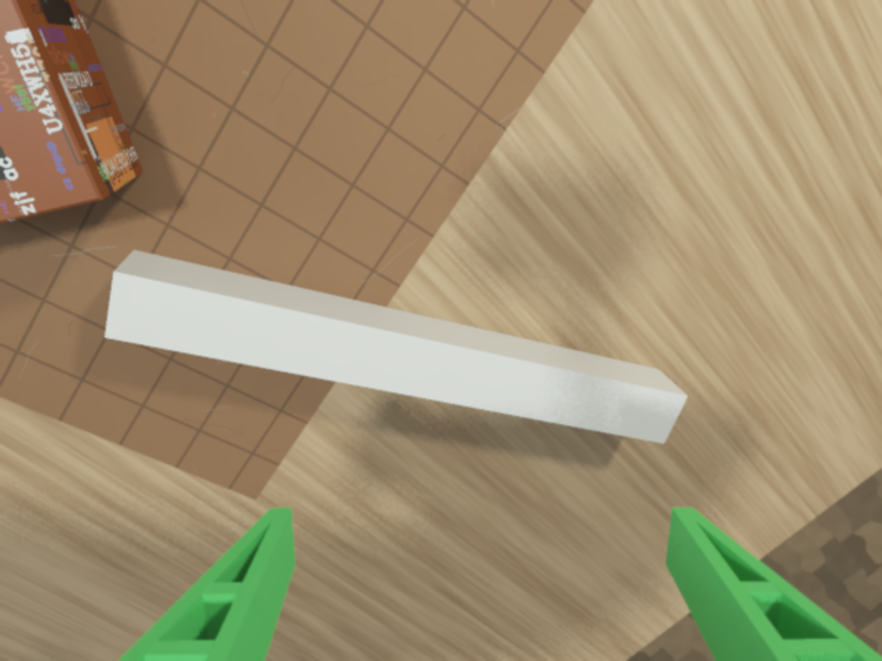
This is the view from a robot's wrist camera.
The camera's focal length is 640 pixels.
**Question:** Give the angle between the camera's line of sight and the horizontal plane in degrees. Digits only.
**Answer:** 64

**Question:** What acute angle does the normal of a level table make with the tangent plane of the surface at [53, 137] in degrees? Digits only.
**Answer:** 90

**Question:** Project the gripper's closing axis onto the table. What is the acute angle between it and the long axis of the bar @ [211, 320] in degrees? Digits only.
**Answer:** 17

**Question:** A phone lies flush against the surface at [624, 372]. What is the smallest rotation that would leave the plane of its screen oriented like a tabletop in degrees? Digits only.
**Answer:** 90

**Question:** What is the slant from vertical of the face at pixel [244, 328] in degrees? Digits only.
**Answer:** 90

